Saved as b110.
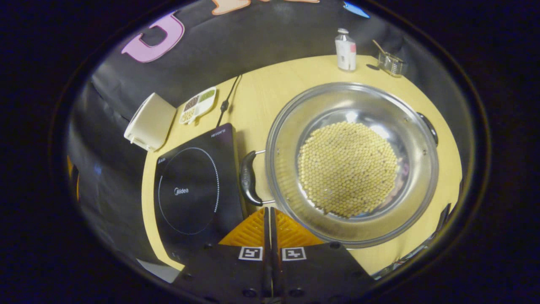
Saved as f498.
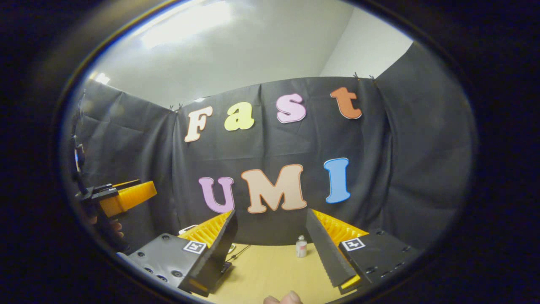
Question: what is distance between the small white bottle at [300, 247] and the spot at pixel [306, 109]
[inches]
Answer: 37.6 in

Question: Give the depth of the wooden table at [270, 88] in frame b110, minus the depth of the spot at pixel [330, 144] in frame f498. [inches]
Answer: -16.7 in

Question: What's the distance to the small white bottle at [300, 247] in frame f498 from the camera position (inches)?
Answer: 22.0 in

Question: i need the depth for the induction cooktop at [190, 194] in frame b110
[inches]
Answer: 8.3 in

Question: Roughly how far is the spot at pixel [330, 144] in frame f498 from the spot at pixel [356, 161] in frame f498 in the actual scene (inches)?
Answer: 8.3 in

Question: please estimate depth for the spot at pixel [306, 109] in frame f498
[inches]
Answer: 33.2 in

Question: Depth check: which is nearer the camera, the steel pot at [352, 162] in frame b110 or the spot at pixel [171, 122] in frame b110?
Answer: The steel pot at [352, 162] in frame b110

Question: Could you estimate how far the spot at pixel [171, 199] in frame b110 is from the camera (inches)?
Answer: 8.6 in

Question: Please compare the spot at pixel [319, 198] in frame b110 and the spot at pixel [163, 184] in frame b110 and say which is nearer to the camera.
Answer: The spot at pixel [319, 198] in frame b110

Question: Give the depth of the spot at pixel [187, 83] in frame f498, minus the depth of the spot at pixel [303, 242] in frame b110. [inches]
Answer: 60.9 in

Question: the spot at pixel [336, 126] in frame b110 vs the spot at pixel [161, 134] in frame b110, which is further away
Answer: The spot at pixel [161, 134] in frame b110

